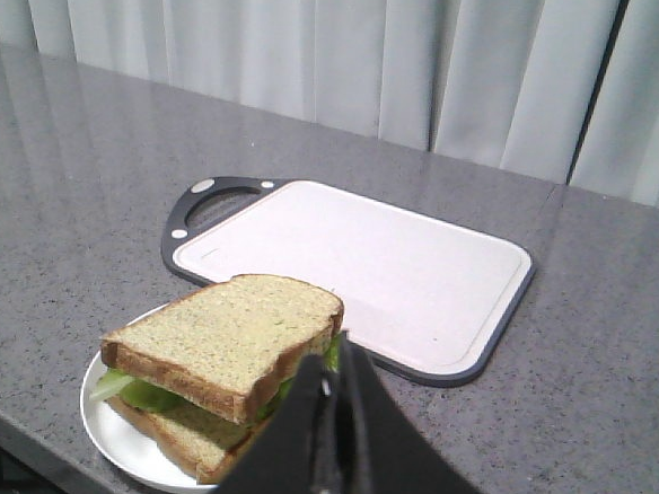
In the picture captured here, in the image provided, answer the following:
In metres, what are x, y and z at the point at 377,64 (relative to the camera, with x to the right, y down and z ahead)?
(0.070, -0.266, 0.813)

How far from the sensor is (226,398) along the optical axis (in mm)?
296

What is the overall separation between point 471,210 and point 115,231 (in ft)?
1.330

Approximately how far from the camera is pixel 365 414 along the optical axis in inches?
3.41

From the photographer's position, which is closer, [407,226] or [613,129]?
[407,226]

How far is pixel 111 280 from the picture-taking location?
0.509 m

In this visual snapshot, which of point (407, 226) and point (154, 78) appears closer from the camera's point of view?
point (407, 226)

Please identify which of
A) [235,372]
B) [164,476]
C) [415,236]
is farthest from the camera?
[415,236]

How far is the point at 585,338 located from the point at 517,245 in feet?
0.468

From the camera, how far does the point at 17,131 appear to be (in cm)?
80.1

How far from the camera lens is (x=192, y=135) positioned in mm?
827

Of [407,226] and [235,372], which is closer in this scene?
[235,372]

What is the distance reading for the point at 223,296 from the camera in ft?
1.315

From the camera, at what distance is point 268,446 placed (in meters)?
0.079

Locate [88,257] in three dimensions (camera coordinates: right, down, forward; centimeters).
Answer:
(-23.2, 1.0, 53.8)

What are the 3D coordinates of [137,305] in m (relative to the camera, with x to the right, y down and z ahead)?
(-0.166, 0.050, 0.481)

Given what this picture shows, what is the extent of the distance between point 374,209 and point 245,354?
1.148 feet

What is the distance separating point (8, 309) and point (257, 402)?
281 mm

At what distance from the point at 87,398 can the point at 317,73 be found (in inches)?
25.12

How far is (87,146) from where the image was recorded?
30.37 inches

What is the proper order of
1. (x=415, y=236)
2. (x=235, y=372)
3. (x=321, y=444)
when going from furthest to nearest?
(x=415, y=236), (x=235, y=372), (x=321, y=444)

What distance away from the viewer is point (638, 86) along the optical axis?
0.662m

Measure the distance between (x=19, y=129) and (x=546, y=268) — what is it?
73.8cm
